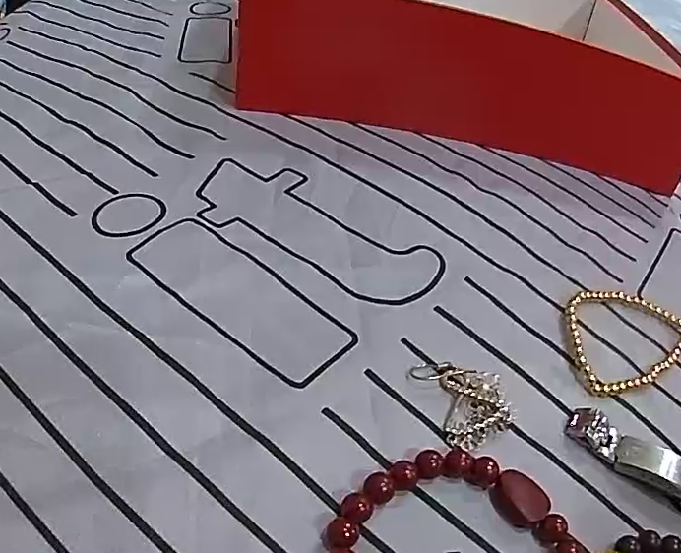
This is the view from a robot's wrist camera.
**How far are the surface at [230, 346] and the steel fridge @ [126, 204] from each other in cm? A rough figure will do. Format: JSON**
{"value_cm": null}

**From the surface at [34, 356], how far is the surface at [660, 460] in cm? A rough figure will do. Format: JSON**
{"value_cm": 19}

**At which pixel can you see the red box, and how far away, in cm? Format: JSON**
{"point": [458, 49], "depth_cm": 24}

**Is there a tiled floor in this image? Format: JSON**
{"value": false}

